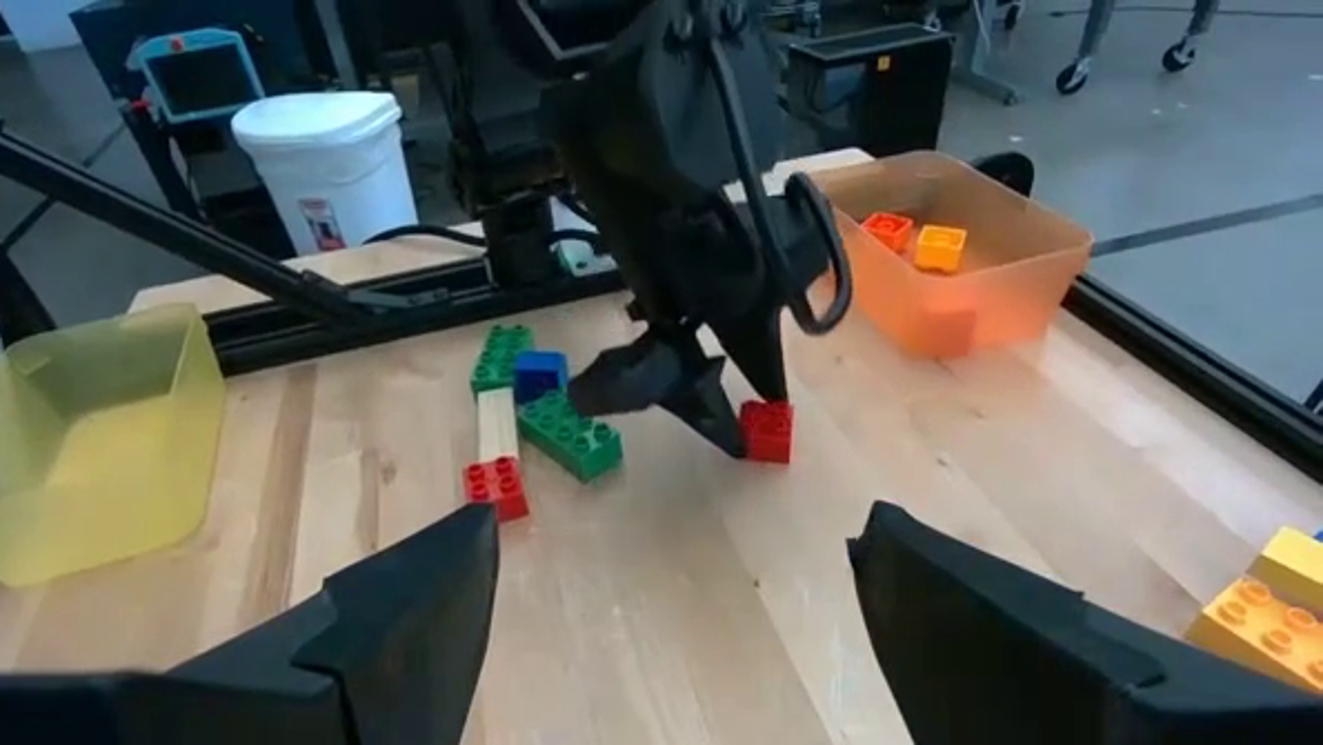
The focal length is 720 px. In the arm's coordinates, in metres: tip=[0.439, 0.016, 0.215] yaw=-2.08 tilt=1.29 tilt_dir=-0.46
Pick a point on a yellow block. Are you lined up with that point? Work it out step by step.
Yellow block: pixel (1286, 565)
Going straight down, the gripper lands: below the image
Offset right in the image: about 0.242 m
Offset up in the image: about 0.121 m
Image right, in the arm's axes = (cos(yaw), sin(yaw)) = (cos(-2.08), sin(-2.08)) = (-0.487, -0.873)
Image up, in the arm's axes = (-sin(yaw), cos(yaw)) = (0.873, -0.487)
Move = offset right * image right + offset up * image up = 0.242 * (-0.487, -0.873) + 0.121 * (0.873, -0.487) = (-0.012, -0.270) m
Goal = tip + move = (0.439, 0.016) + (-0.012, -0.270) = (0.427, -0.254) m
Length of the move = sqrt((-0.012)^2 + (-0.270)^2) = 0.270 m
Lined up (within 0.02 m)? 0.270 >= 0.02, so no
